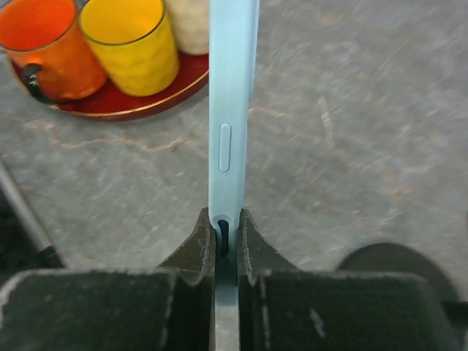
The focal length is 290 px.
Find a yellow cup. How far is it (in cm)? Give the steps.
Location: (127, 33)
Endpoints: (94, 53), (172, 34)
Size in pixels = √((172 − 94)² + (53 − 34)²) = 80 px
Physical size ≈ 8.1 cm
Depth = focal length × physical size ÷ size in pixels = 290 × 8.1 ÷ 80 = 29.4 cm
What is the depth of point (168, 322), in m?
0.04
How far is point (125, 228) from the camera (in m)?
0.29
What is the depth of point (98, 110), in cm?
34.3
